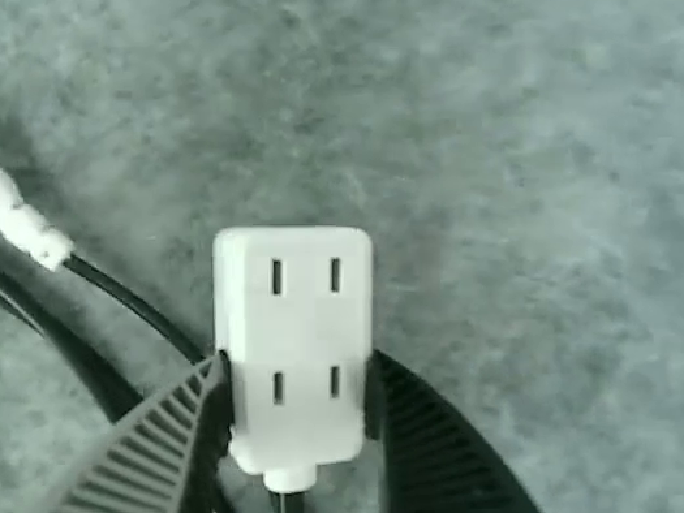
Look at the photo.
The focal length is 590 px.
For this image, determine the depth of the point at [155, 499]. (Unit: mm)

83

Depth to the point at [671, 452], please. (Unit: mm)

138

How far is it from the point at [418, 331] over to the point at [73, 176]? (Unit: mm)

87

From the camera's point of view, is the point at [110, 248] more than 300 mm away? Reply YES or NO.

NO.

Find the depth of the point at [73, 176]. (Unit: mm)

135

What is the true 3D distance from the point at [671, 452] to the point at [249, 311]? (Unit: mm)

101

In this image, is the point at [438, 186] over 90 mm away from the camera? Reply YES or NO.

YES.

